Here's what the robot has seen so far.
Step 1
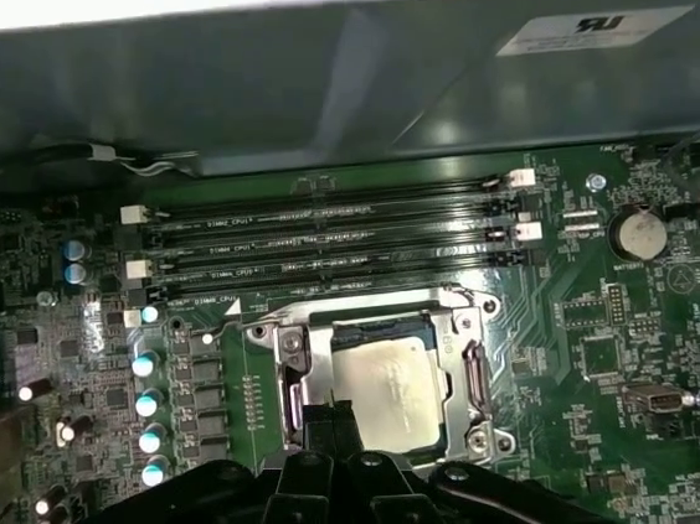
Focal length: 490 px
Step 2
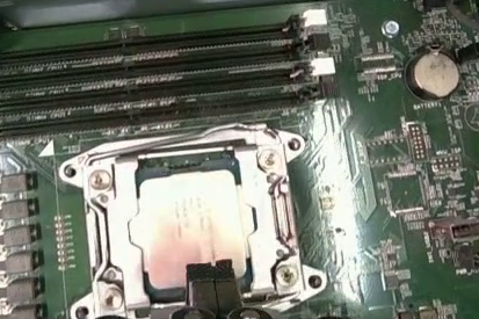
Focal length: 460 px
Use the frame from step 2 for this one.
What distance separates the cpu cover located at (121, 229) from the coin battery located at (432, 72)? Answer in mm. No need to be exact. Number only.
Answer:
147
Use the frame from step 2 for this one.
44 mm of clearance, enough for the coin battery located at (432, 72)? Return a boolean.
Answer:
True
